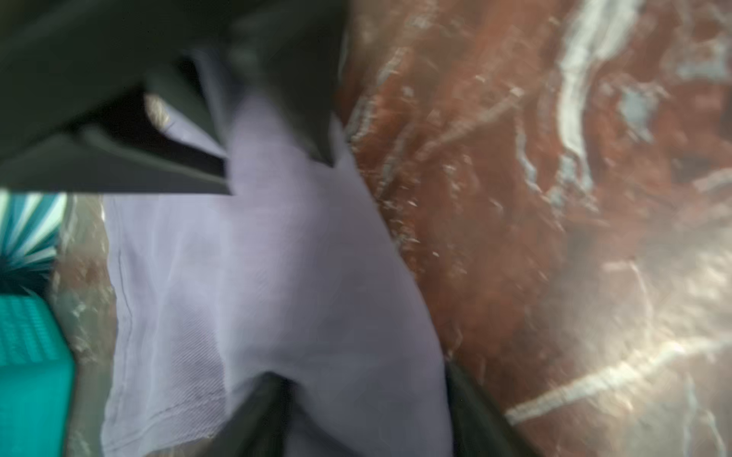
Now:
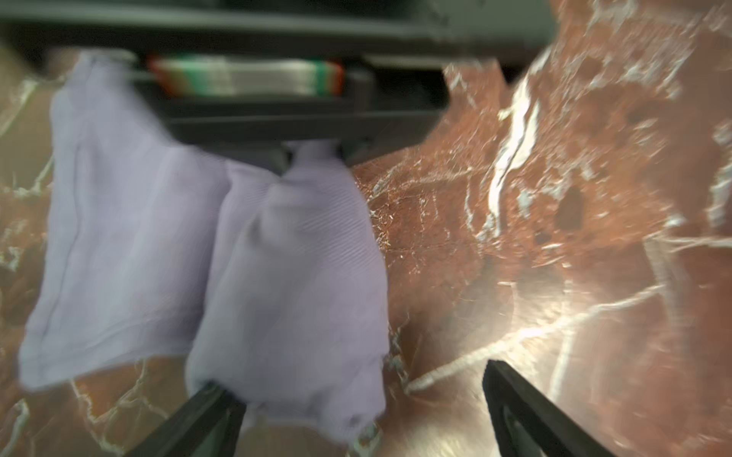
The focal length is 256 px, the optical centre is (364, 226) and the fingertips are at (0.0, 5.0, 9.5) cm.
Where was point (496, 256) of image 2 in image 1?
[592, 223]
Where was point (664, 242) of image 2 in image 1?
out of view
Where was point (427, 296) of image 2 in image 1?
[483, 304]
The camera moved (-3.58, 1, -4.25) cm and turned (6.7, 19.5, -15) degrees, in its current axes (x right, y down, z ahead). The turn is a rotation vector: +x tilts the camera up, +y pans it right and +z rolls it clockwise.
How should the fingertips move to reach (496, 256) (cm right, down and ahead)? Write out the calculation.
Match in image 1: (592, 223)
Lens distortion: small
Corrected for the turn = (592, 223) rotated by (-6.7, -19.5, 15) degrees = (462, 289)
Parallax in x = 462 − 496 = -34 px
Pixels from centre = 462 − 364 = 98 px
Depth = (focal length × move right − pixels from centre × move ahead) ÷ parallax = (256 × (-3.58) − 98 × (-4.25)) ÷ (-34) = (-916.48 − (-416.5)) ÷ (-34) = -499.98 ÷ (-34) = 14.7 cm
Right of the camera = (x − centre x) × depth ÷ focal length = (496 − 364) × 14.7 ÷ 256 = 7.6 cm
Down from the camera = (y − centre y) × depth ÷ focal length = (256 − 226) × 14.7 ÷ 256 = 1.7 cm
Offset = (right, down, depth) − fingertips = (7.6, 1.7, 14.7) − (0.0, 5.0, 9.5) = (7.6, -3.3, 5.2) cm
Would the fingertips close on that exact spot? no
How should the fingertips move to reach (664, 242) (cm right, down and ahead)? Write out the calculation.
Match in image 1: out of view, so can't triangulate
Depth ≈ 13.9 cm
Right of the camera = (x − centre x) × depth ÷ focal length = (664 − 364) × 13.9 ÷ 256 = 16.3 cm
Down from the camera = (y − centre y) × depth ÷ focal length = (242 − 226) × 13.9 ÷ 256 = 0.9 cm
Offset = (right, down, depth) − fingertips = (16.3, 0.9, 13.9) − (0.0, 5.0, 9.5) = (16.3, -4.1, 4.4) cm
Would the fingertips close on that exact spot? no
